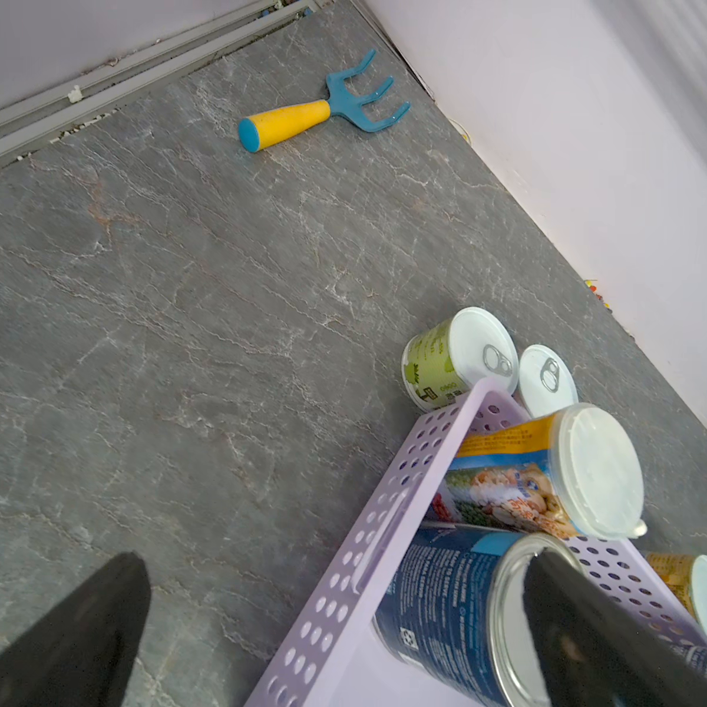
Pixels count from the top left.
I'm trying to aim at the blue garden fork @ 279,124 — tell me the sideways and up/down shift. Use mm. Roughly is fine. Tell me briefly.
You'd go 43 mm to the left and 95 mm up.
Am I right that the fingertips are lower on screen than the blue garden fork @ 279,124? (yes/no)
Yes.
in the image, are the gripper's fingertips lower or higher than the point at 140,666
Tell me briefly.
The gripper's fingertips are higher in the image.
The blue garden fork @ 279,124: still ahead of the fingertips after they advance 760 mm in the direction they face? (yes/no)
No.
